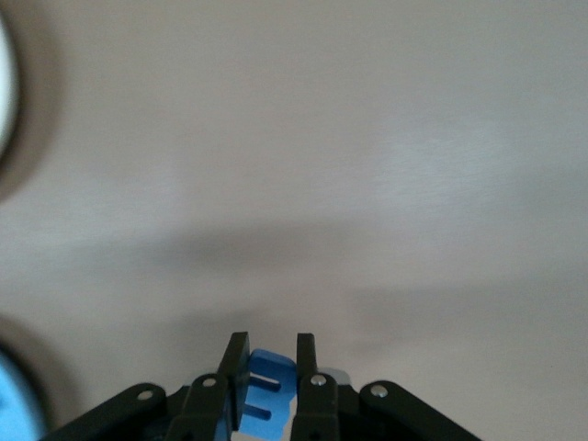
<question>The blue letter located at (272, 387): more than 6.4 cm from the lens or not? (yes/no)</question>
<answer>Yes</answer>
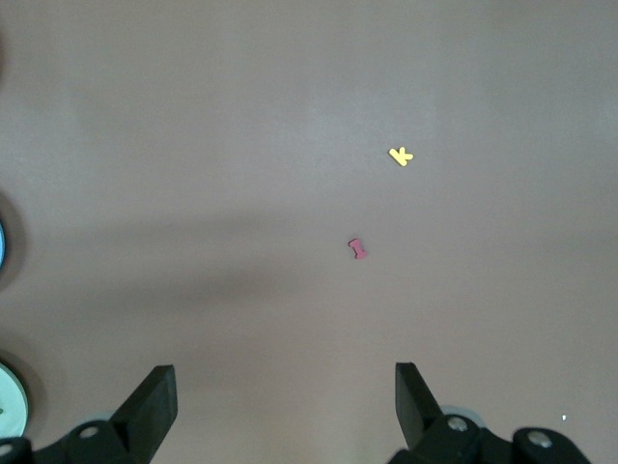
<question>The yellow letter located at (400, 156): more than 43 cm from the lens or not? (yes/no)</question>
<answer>Yes</answer>
